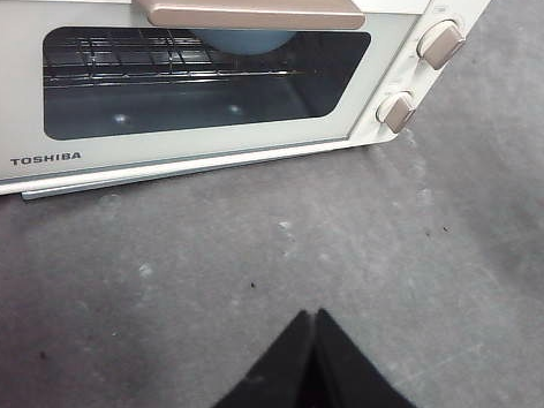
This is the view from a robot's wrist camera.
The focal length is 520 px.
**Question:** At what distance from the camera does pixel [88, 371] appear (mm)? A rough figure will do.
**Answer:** 340

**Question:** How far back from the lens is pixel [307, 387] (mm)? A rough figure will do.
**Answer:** 104

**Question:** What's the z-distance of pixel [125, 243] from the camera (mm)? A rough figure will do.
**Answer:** 401

